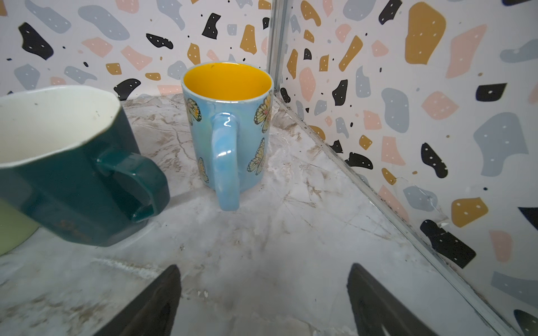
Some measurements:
If this shot were displayed mirrored, like a selfie preview, is the mug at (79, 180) on the left or right of the handle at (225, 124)?
Right
Were the mug and the handle swapped, would the camera then see the handle to the left or right of the mug?
Left
